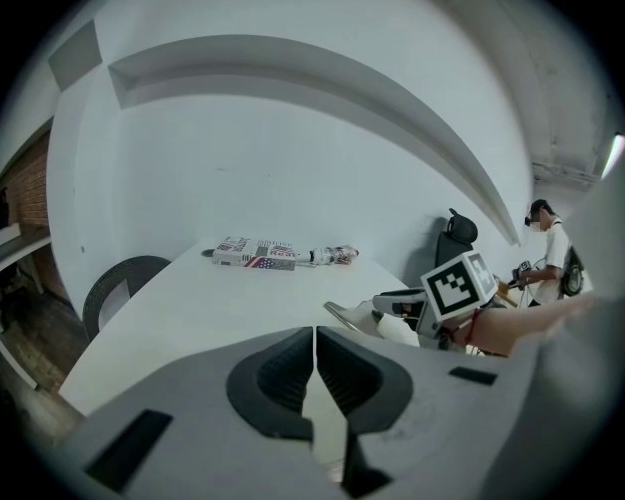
Check which of the packet at 342,316 and the spot at pixel 253,180 is farther from the camera.
Answer: spot at pixel 253,180
The spot at pixel 302,323 nearer to the lens than the spot at pixel 425,182? True or false?
Answer: True
Give me the depth of the spot at pixel 290,137. Give it in millimetres.
Answer: 466
What's the camera depth reading for the spot at pixel 291,159 (millimetres)?
Answer: 497
